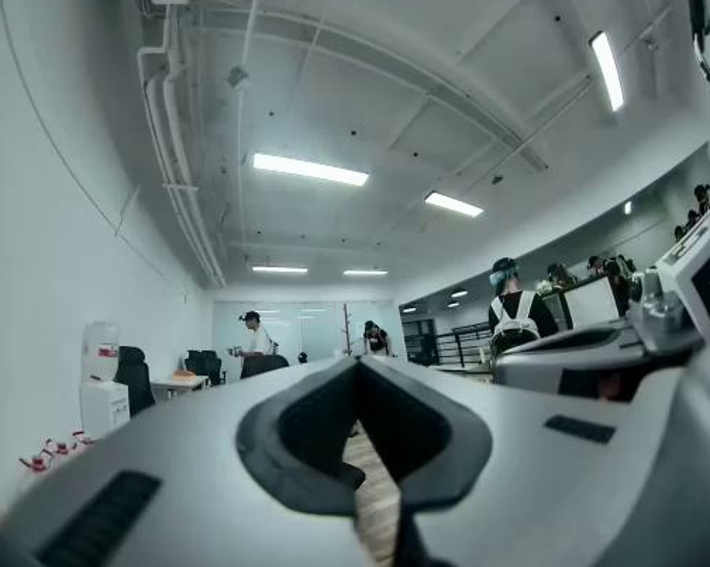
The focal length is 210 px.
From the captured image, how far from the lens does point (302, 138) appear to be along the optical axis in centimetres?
227.5

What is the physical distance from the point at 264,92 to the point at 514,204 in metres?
4.431

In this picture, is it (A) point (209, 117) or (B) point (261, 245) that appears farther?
(B) point (261, 245)

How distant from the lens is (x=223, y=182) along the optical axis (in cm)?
281.9

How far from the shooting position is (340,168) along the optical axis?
6.163ft

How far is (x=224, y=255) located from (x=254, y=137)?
9.892 feet

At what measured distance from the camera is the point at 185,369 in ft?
10.023

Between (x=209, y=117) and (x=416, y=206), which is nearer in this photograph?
(x=209, y=117)

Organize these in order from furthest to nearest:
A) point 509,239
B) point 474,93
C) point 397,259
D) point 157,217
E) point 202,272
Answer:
point 397,259, point 202,272, point 509,239, point 157,217, point 474,93

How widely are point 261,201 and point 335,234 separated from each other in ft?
6.460

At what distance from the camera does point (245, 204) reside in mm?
3418

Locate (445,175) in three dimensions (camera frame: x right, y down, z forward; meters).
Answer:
(1.586, -1.847, 3.233)

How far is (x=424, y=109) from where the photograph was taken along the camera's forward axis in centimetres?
198.9

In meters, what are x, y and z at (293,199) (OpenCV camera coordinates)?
(-1.086, -1.476, 3.488)

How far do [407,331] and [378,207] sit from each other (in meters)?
3.768

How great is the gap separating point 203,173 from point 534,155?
5.156 m

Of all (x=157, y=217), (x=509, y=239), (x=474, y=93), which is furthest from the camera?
(x=509, y=239)

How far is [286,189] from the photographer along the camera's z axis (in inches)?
126.49

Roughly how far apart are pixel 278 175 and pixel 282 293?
3.221 m

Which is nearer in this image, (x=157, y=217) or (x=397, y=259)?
(x=157, y=217)

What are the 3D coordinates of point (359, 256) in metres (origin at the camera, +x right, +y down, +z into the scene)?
(0.144, -0.773, 6.143)

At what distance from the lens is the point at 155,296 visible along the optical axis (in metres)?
2.168

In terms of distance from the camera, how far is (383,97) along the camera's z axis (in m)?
1.835
